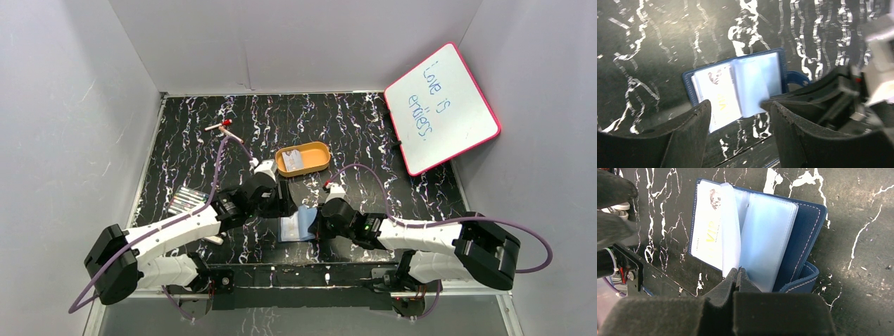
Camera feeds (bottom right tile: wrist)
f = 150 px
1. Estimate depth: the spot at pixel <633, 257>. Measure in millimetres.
Roughly 317mm from the viewpoint.
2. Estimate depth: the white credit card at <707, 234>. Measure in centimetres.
18.3cm.
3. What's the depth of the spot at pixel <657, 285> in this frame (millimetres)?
It's about 292mm away.
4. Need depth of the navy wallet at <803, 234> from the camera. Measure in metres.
Roughly 0.113m from the viewpoint.
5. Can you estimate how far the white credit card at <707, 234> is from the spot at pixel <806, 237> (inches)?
Around 4.5in, point to point.
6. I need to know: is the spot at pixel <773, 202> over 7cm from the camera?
Yes.
